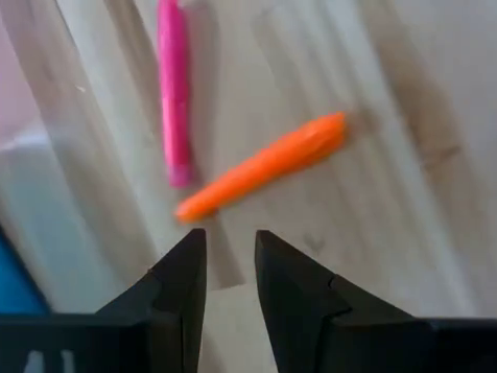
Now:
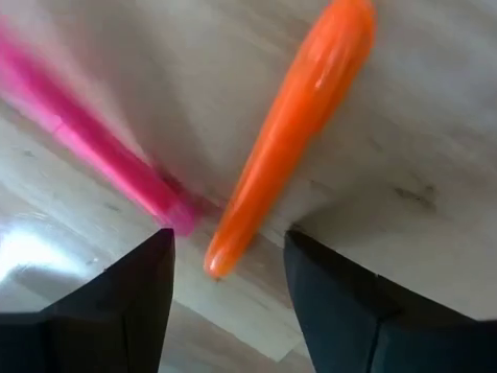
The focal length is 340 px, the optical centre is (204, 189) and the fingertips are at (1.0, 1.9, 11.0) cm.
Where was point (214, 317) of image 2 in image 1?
[159, 244]
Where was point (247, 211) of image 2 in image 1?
[220, 193]
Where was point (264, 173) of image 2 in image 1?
[242, 179]
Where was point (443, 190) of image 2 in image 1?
[328, 249]
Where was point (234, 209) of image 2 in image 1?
[213, 187]
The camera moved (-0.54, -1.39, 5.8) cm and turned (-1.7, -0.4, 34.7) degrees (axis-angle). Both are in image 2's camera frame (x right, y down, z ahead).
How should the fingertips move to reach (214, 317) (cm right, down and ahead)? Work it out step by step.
In image 1: (159, 244)
Lens distortion: small
With the camera's turn undone = (159, 244) rotated by (1.7, 0.4, -34.7) degrees = (198, 249)
Shift in y = 249 − 317 = -68 px
Pixels from centre = 249 − 189 = 60 px
Depth = (focal length × move down − pixels from centre × move ahead) / shift = (340 × (-1.39) − 60 × 5.8) / (-68) = (-472.6 − 348) / (-68) = -820.6 / (-68) = 12.1 cm
Right of the camera = (x − centre x) × depth / focal length = (214 − 204) × 12.1 / 340 = 0.4 cm
Down from the camera = (y − centre y) × depth / focal length = (317 − 189) × 12.1 / 340 = 4.6 cm
From the fingertips = (right, down, depth) − fingertips = (0.4, 4.6, 12.1) − (1.0, 1.9, 11.0) = (-0.6, 2.7, 1.1) cm
Between the fingers? no
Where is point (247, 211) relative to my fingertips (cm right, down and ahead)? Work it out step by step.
In image 1: (220, 193)
Lens distortion: small
With the camera's turn undone = (220, 193) rotated by (1.7, 0.4, -34.7) degrees = (219, 173)
Shift in y = 173 − 211 = -38 px
Pixels from centre = 173 − 189 = -16 px
Depth = (focal length × move down − pixels from centre × move ahead) / shift = (340 × (-1.39) − (-16) × 5.8) / (-38) = (-472.6 − (-92.8)) / (-38) = -379.8 / (-38) = 10.0 cm
Right of the camera = (x − centre x) × depth / focal length = (247 − 204) × 10.0 / 340 = 1.3 cm
Down from the camera = (y − centre y) × depth / focal length = (211 − 189) × 10.0 / 340 = 0.6 cm
From the fingertips = (right, down, depth) − fingertips = (1.3, 0.6, 10.0) − (1.0, 1.9, 11.0) = (0.3, -1.3, -1.0) cm
Between the fingers? maybe
